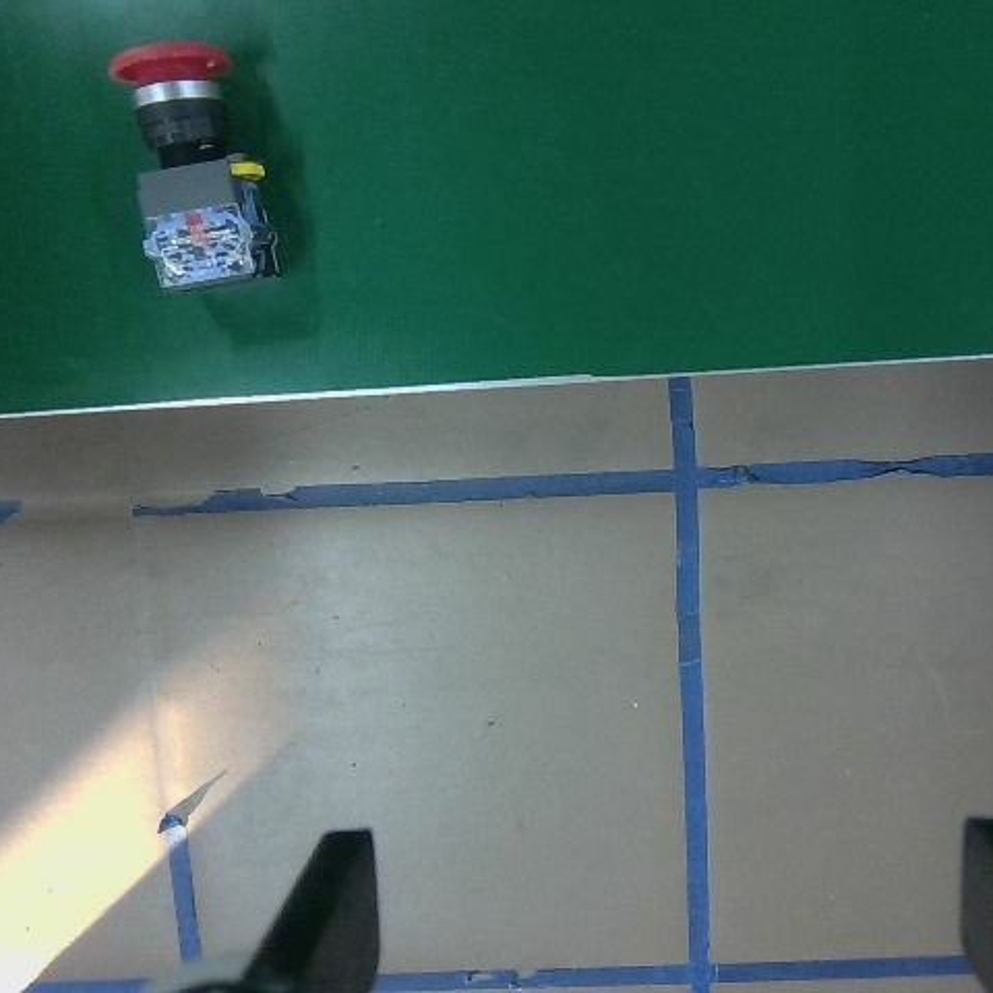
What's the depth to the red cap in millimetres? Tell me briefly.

I'd estimate 324 mm.

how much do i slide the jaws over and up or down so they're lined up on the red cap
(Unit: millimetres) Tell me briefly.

Move the gripper 156 mm left and 186 mm up.

